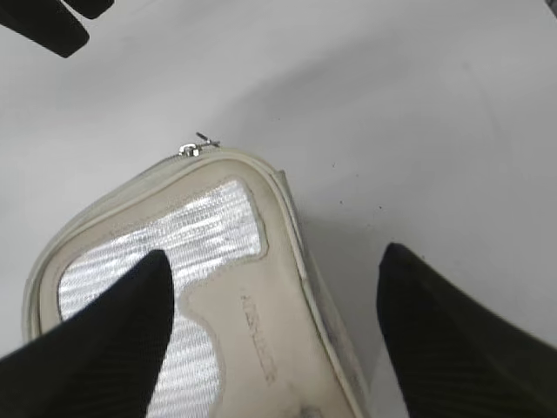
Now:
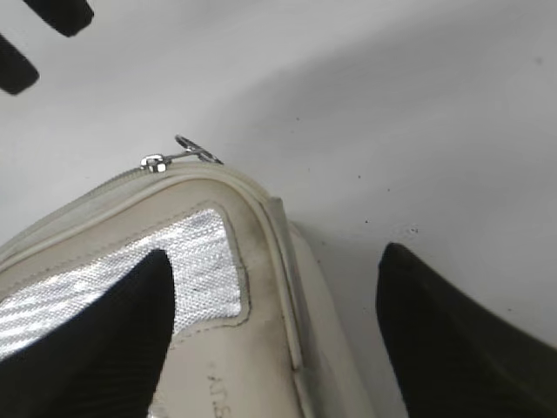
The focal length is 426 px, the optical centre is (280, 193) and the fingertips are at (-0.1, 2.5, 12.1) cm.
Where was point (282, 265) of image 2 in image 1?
[288, 214]
